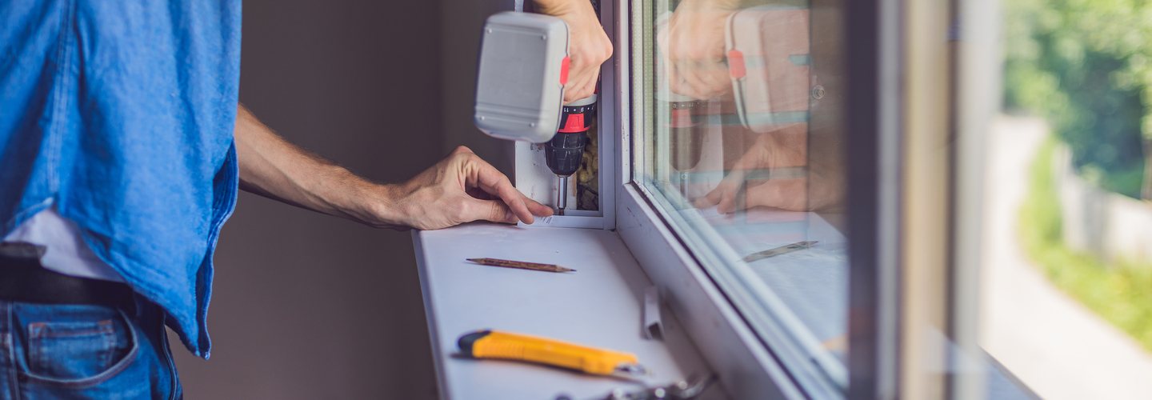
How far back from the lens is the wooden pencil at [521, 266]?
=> 126.8 cm.
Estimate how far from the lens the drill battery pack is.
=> 103.9 cm.
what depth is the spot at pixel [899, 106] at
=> 73.1 cm.
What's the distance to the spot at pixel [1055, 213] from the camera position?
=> 72.3 cm.
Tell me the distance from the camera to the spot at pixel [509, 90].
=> 103.7 cm.
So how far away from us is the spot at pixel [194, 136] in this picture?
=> 125.0 cm.
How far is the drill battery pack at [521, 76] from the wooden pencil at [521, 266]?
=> 28.5 cm.
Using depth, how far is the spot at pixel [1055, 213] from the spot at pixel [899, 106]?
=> 10.9 cm.
